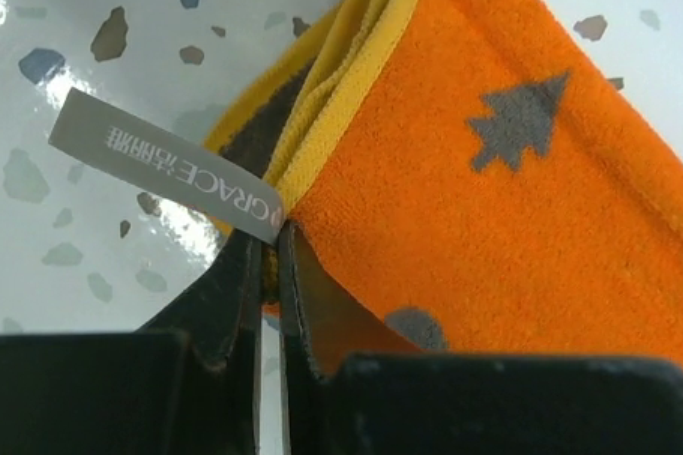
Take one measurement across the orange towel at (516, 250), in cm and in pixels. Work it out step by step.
Actual span: about 9.5 cm
Edges: (437, 328), (646, 125)
Span in the image = sqrt((646 - 437)^2 + (328 - 125)^2) = 291 px
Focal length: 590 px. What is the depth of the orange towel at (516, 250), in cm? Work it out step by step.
Distance = focal length * actual span / span in the image = 590 * 9.5 / 291 = 19.3 cm
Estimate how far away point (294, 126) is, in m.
0.175
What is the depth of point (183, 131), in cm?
20.5
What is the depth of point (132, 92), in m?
0.204
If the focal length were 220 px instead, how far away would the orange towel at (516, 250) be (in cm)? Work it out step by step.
Distance = focal length * actual span / span in the image = 220 * 9.5 / 291 = 7.2 cm
